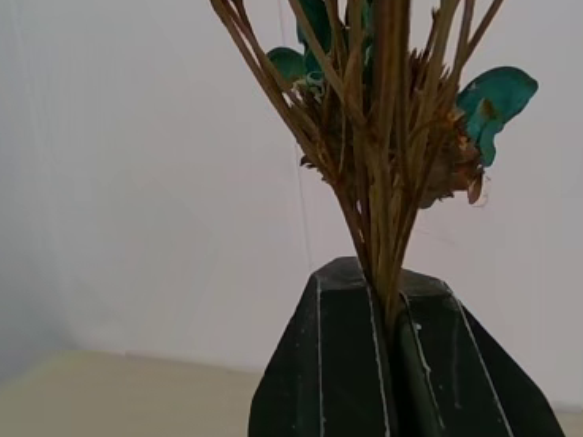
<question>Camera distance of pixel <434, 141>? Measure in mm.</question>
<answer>Maybe 82 millimetres.</answer>
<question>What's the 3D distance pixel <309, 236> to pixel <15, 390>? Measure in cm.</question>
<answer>approx 44.3 centimetres</answer>
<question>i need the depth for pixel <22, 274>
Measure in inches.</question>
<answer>Its depth is about 36.6 inches.</answer>
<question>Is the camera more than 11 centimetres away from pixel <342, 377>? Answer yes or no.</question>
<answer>No.</answer>
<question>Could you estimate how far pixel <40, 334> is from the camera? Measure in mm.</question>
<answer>938 millimetres.</answer>
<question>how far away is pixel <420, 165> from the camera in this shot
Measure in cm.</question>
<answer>Somewhere near 8.1 centimetres.</answer>
